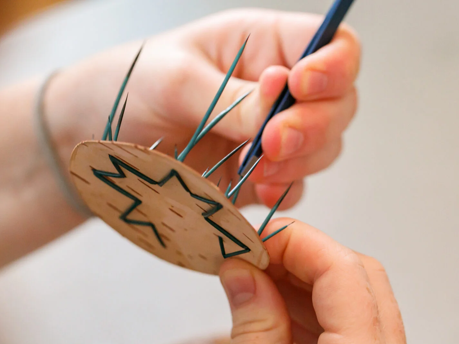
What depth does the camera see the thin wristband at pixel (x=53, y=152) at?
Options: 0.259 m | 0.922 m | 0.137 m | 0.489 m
0.259 m
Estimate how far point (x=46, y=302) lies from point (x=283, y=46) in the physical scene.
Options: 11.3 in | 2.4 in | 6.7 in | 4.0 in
6.7 in
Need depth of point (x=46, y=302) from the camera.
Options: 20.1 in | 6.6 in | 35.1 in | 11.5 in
11.5 in
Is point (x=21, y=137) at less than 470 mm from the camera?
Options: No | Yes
Yes
